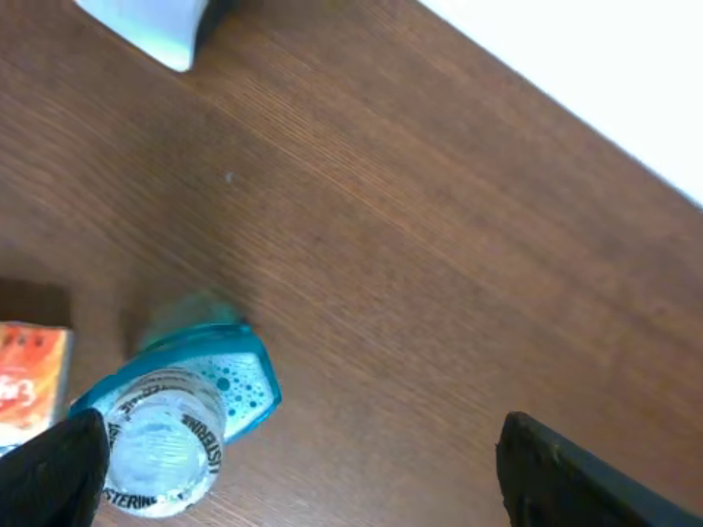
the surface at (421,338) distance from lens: 31.9 cm
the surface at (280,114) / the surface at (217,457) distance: 24.1 cm
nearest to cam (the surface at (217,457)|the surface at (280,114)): The surface at (217,457)
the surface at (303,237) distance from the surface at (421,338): 10.2 cm
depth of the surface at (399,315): 31.7 cm
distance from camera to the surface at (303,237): 30.3 cm
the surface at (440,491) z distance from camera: 31.3 cm
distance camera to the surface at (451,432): 31.9 cm
